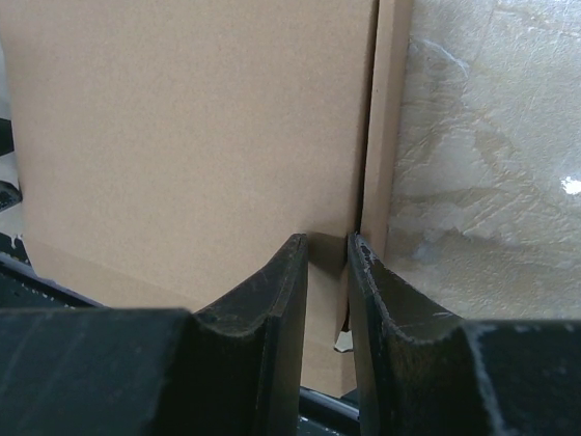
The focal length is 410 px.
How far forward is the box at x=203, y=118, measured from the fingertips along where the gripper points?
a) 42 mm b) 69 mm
a
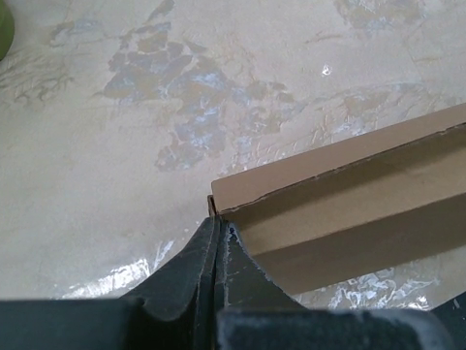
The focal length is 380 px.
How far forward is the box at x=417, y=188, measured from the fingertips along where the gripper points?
14 mm
